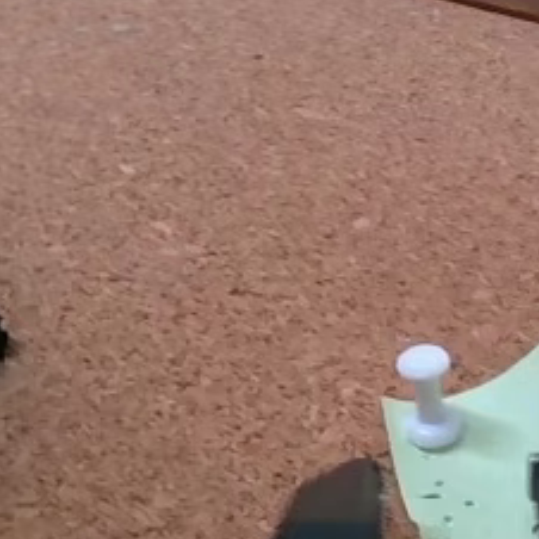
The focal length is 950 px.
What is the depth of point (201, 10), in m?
0.249
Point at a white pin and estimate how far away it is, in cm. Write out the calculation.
Position in the image: (432, 428)
Edge pixels: (422, 344), (437, 450)
Size in pixels = √((437 − 422)² + (450 − 344)²) = 107 px
True size ≈ 1.4 cm
Distance from the camera = focal length × true size ÷ size in pixels = 950 × 1.4 ÷ 107 = 12.4 cm
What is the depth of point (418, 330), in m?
0.144
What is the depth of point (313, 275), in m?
0.156
